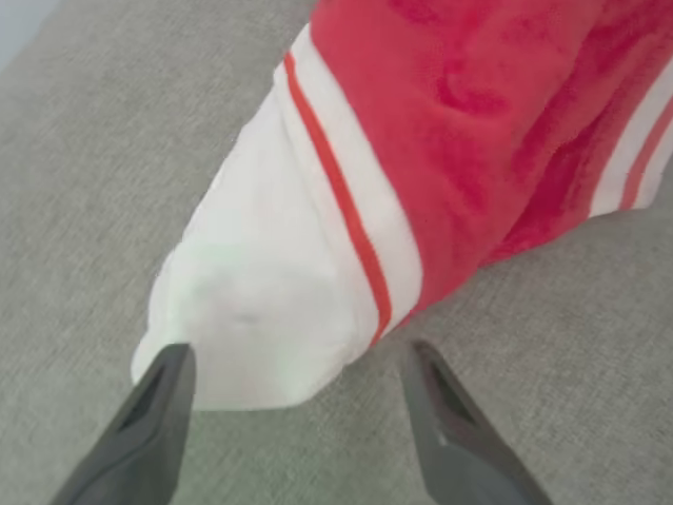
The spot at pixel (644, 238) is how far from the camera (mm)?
Relative to the camera, the spot at pixel (644, 238) sits at a depth of 153 mm.
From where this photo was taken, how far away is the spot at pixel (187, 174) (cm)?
From the lens, the spot at pixel (187, 174) is about 19.6 cm away.
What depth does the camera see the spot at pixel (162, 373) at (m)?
The camera is separated from the spot at pixel (162, 373) by 0.090 m.
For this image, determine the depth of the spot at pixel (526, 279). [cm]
Looking through the camera, the spot at pixel (526, 279) is about 15.4 cm away.
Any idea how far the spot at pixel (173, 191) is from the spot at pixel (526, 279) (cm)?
The actual distance between the spot at pixel (173, 191) and the spot at pixel (526, 279) is close to 12.8 cm.
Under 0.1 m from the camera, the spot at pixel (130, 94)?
No
